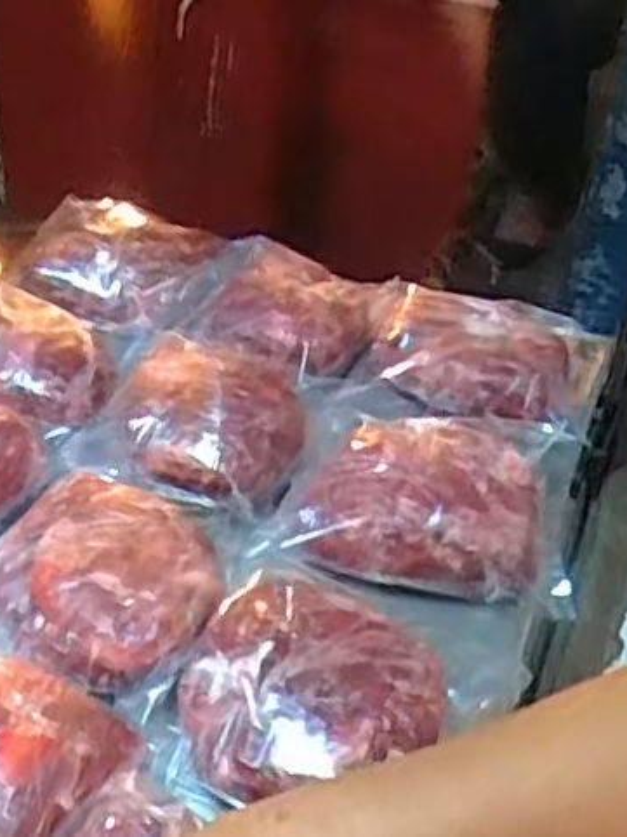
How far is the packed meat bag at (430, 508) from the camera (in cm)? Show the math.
Edges: (290, 512), (547, 512)
Physical span ≈ 14.8 cm
Span in the image = 547 − 290 = 257 px
Focal length ≈ 1070 px
Depth = focal length × physical span ÷ span in the image = 1070 × 14.8 ÷ 257 = 61.6 cm
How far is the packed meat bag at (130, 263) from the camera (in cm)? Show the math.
Edges: (41, 224), (192, 297)
Physical span ≈ 12.9 cm
Span in the image = √((192 − 41)² + (297 − 224)²) = 168 px
Depth = focal length × physical span ÷ span in the image = 1070 × 12.9 ÷ 168 = 82.2 cm
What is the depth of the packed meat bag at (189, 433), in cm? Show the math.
Edges: (113, 392), (303, 453)
Physical span ≈ 12.0 cm
Span in the image = √((303 − 113)² + (453 − 392)²) = 200 px
Depth = focal length × physical span ÷ span in the image = 1070 × 12.0 ÷ 200 = 64.2 cm
